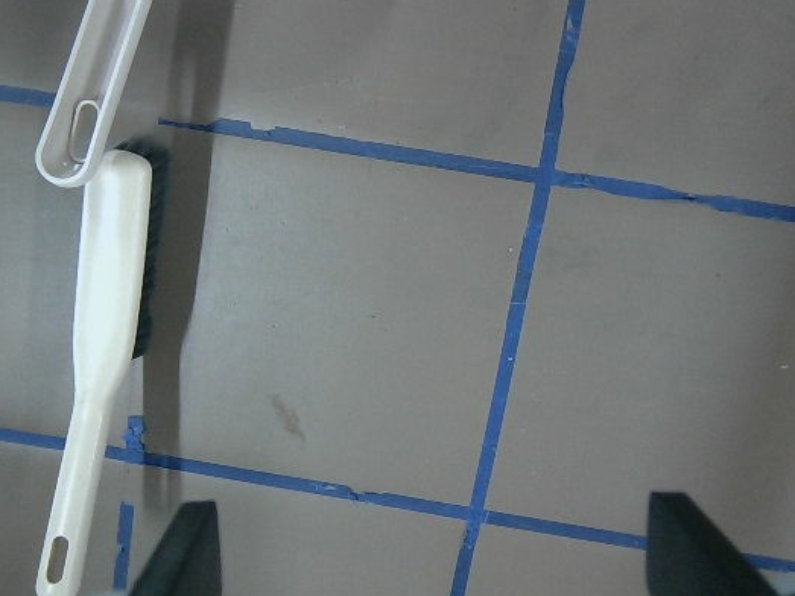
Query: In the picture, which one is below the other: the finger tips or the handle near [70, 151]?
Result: the finger tips
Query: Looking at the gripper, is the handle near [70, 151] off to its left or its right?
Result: left
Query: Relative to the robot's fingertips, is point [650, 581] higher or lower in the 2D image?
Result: lower
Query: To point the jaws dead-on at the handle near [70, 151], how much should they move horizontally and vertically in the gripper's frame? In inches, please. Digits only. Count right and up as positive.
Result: (-7.0, 3.6)
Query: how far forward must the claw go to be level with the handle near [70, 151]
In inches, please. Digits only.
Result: 9.1
